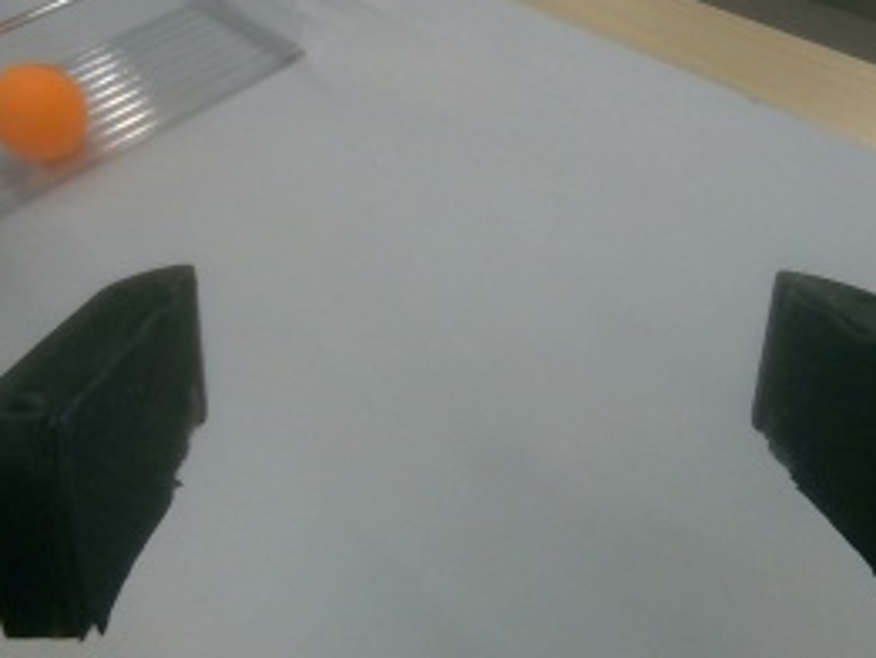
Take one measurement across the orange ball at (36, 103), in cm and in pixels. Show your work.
Actual size ≈ 4.2 cm
Edge pixels: (36, 65), (36, 162)
Apparent size = 162 − 65 = 97 px
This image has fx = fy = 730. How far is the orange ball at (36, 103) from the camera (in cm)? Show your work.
Distance = focal length × actual size / apparent size = 730 × 4.2 / 97 = 31.6 cm
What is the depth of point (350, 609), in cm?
19.4
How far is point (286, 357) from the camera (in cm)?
24.9
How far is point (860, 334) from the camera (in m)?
0.079
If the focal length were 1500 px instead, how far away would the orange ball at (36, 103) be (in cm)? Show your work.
Distance = focal length × actual size / apparent size = 1500 × 4.2 / 97 = 64.9 cm
